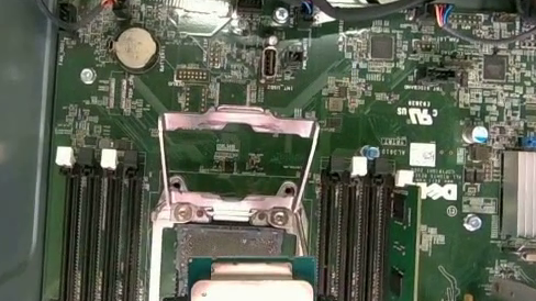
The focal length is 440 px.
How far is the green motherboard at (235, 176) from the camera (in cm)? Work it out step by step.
True size ≈ 22.4 cm
Opposite edges: (49, 176), (502, 176)
Size in pixels = 502 − 49 = 453 px
Depth = focal length × true size / size in pixels = 440 × 22.4 / 453 = 21.8 cm
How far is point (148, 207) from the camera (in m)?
0.212
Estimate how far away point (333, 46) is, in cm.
21.9
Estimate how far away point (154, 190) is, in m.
0.213
